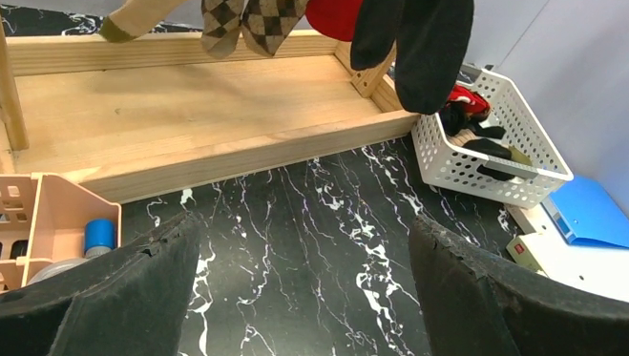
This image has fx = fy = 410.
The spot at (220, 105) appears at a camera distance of 59.4 cm.
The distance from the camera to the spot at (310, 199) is 54.6 cm.
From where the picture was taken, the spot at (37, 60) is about 50.4 cm away.
